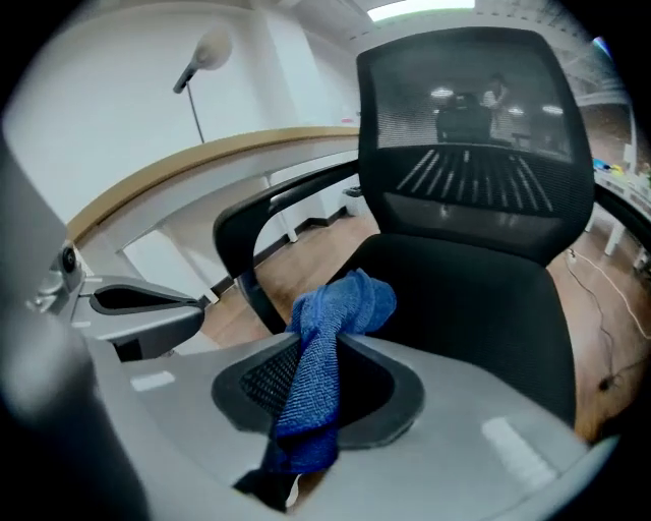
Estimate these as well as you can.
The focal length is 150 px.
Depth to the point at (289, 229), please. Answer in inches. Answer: It's 60.4 inches away.
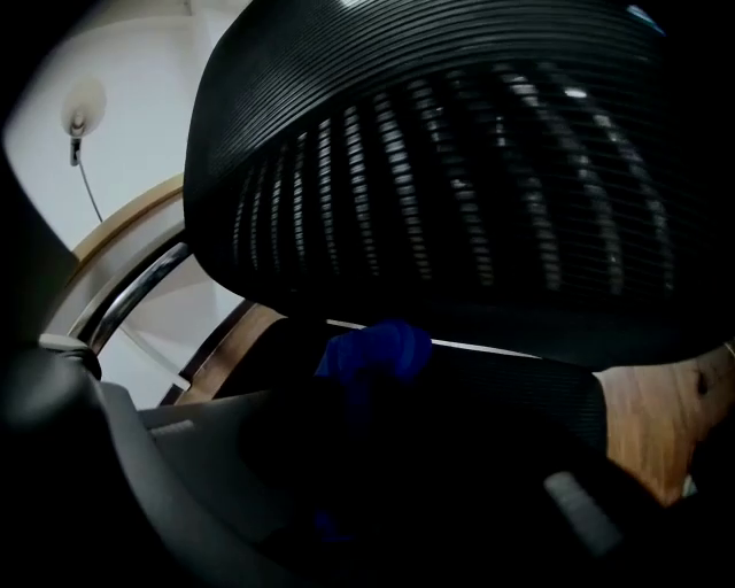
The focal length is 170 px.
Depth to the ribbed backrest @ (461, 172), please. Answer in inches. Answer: It's 2.4 inches away.
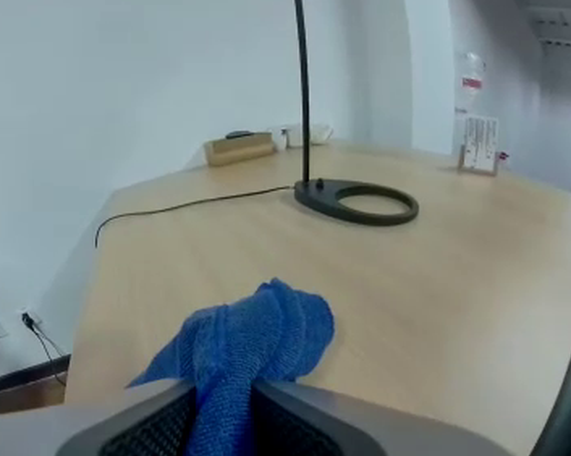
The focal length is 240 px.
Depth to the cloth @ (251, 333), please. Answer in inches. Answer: It's 4.2 inches away.
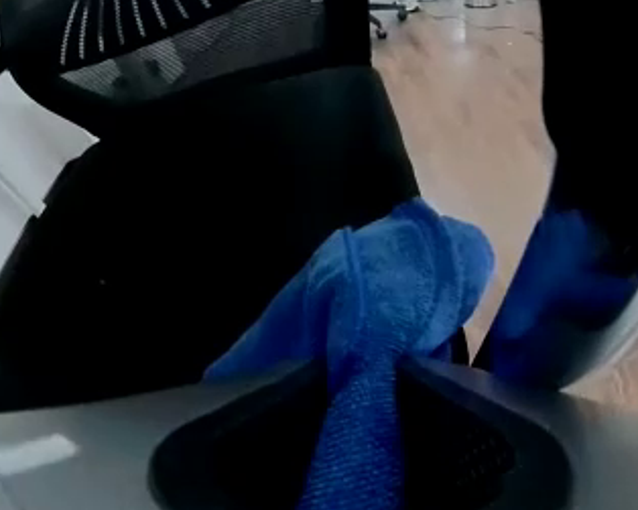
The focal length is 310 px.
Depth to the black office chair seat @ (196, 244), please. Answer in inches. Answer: It's 9.8 inches away.
